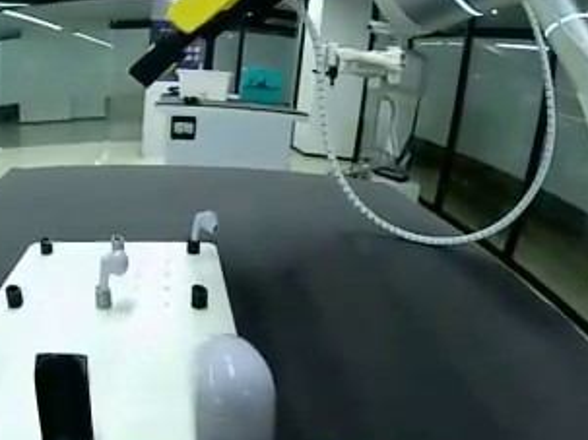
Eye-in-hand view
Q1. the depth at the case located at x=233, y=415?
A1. Approx. 0.092 m

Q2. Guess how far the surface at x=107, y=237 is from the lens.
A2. Approx. 0.343 m

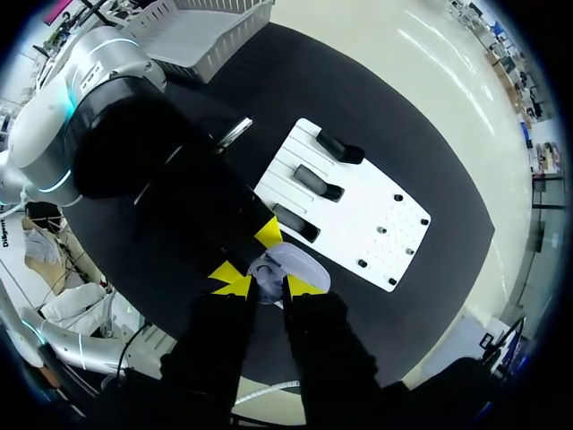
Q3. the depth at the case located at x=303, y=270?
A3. Approx. 0.111 m

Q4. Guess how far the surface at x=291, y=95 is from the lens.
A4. Approx. 0.260 m

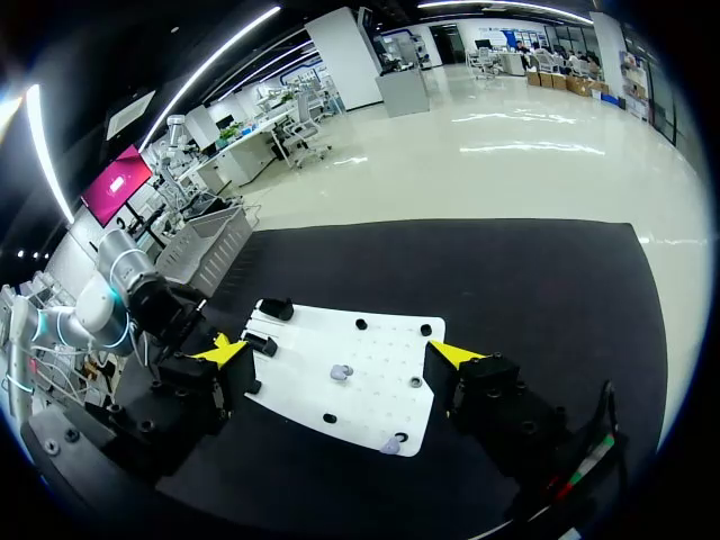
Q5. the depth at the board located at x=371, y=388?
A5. Approx. 0.231 m

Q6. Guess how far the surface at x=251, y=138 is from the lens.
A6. Approx. 3.445 m

